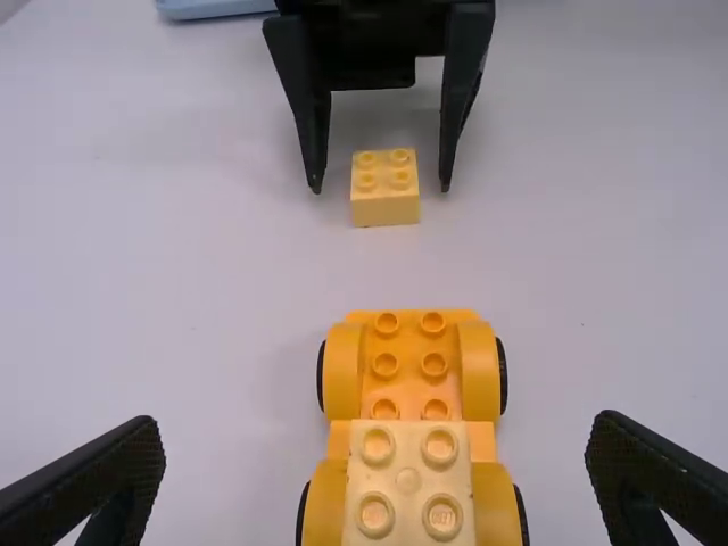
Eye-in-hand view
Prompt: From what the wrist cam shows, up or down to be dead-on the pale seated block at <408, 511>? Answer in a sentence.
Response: The gripper should go down.

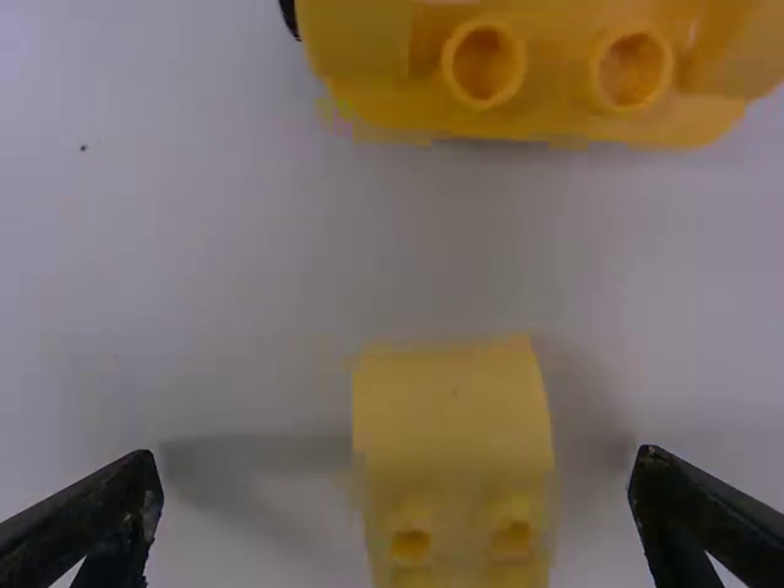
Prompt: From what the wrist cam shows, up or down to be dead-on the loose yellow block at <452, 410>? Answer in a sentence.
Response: The gripper should go up.

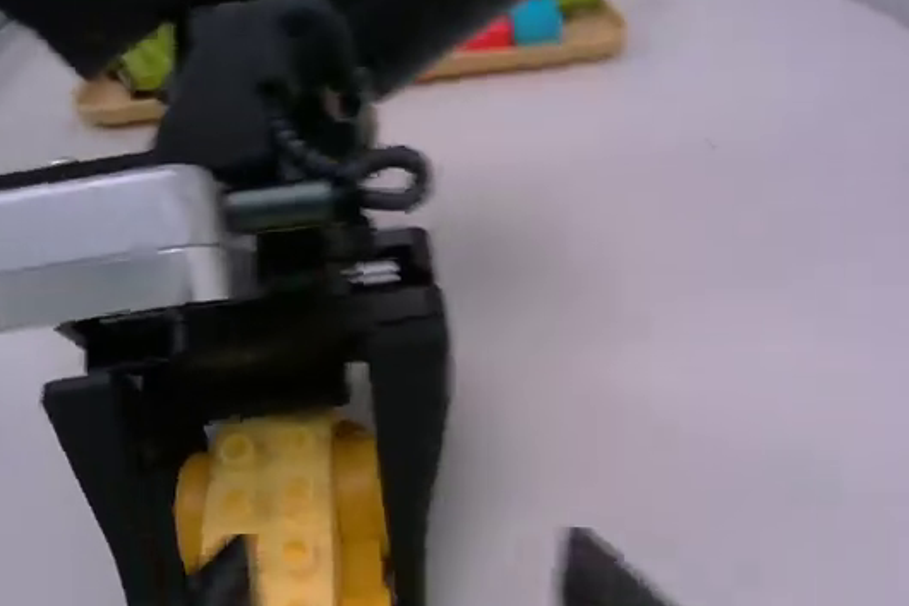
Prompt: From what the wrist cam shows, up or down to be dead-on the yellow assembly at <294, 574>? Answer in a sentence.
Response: The gripper should go down.

